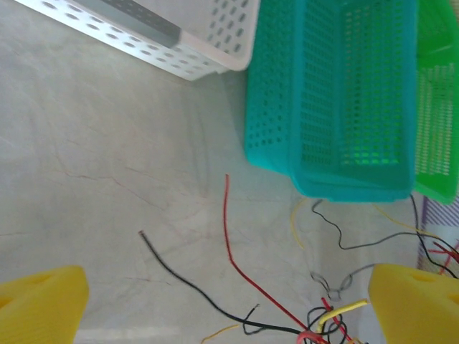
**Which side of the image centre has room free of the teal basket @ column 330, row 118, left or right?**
left

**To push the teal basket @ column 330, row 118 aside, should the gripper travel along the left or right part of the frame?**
right

